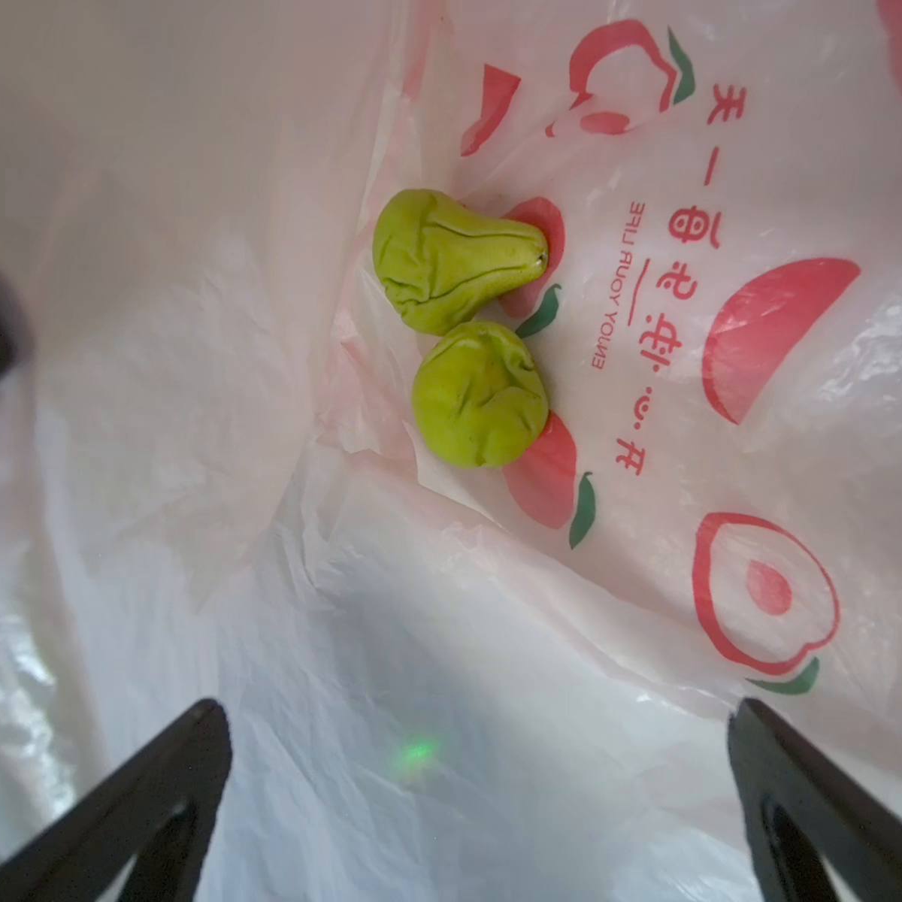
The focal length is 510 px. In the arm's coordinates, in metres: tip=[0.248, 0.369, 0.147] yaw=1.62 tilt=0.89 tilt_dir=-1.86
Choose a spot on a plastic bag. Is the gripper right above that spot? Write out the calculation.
Plastic bag: pixel (765, 571)
Where the gripper would land: (762, 543)
Gap right in the picture ≈ 0.002 m
Gap up in the picture ≈ -0.009 m
Picture right, in the arm's axes = (cos(yaw), sin(yaw)) = (cos(1.62), sin(1.62)) = (-0.049, 0.999)
Picture up, in the arm's axes = (-sin(yaw), cos(yaw)) = (-0.999, -0.049)
Move = gap right × picture right + gap up × picture up = 0.002 × (-0.049, 0.999) + (-0.009) × (-0.999, -0.049) = (0.009, 0.002) m
Goal = tip + move = (0.248, 0.369) + (0.009, 0.002) = (0.257, 0.371) m
Distance to move = √(0.009² + 0.002²) = 0.009 m
Lined up (within 0.02 m)? 0.009 < 0.02, so yes
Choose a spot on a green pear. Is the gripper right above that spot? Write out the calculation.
Green pear: pixel (449, 258)
Where the gripper would land: (762, 543)
Gap right in the picture ≈ -0.127 m
Gap up in the picture ≈ 0.100 m
Picture right, in the arm's axes = (cos(yaw), sin(yaw)) = (cos(1.62), sin(1.62)) = (-0.049, 0.999)
Picture up, in the arm's axes = (-sin(yaw), cos(yaw)) = (-0.999, -0.049)
Move = gap right × picture right + gap up × picture up = -0.127 × (-0.049, 0.999) + 0.100 × (-0.999, -0.049) = (-0.094, -0.132) m
Goal = tip + move = (0.248, 0.369) + (-0.094, -0.132) = (0.154, 0.237) m
Distance to move = √((-0.094)² + (-0.132)²) = 0.162 m
Lined up (within 0.02 m)? 0.162 ≥ 0.02, so no
